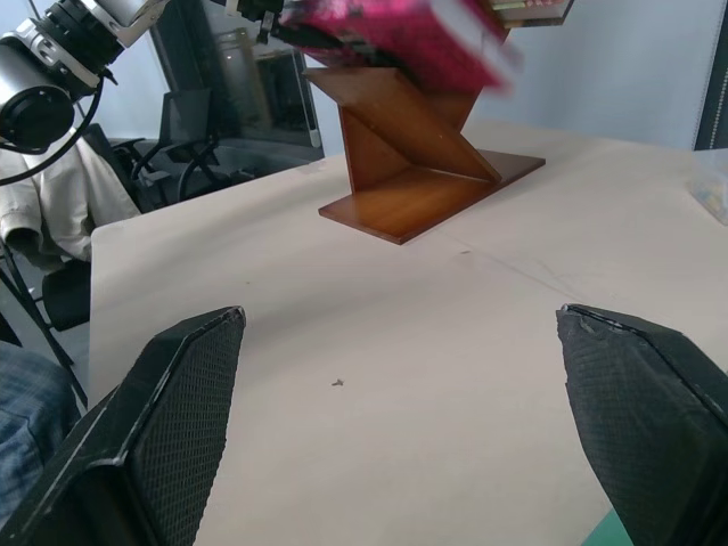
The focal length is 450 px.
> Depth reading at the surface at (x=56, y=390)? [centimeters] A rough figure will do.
It's 61 centimeters away.
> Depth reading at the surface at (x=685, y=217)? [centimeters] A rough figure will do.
It's 46 centimeters away.
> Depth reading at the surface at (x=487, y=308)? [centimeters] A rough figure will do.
It's 38 centimeters away.
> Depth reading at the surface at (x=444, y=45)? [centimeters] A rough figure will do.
It's 40 centimeters away.
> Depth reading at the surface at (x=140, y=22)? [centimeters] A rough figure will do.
It's 38 centimeters away.
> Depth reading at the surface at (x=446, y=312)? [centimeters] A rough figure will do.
It's 39 centimeters away.
